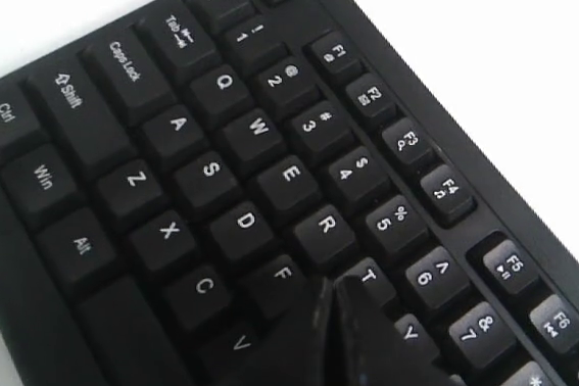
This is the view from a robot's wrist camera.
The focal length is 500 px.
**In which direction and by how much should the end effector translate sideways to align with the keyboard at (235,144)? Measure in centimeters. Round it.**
About 3 centimeters to the left, I think.

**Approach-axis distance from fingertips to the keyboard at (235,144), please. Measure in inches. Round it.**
2 inches or so.

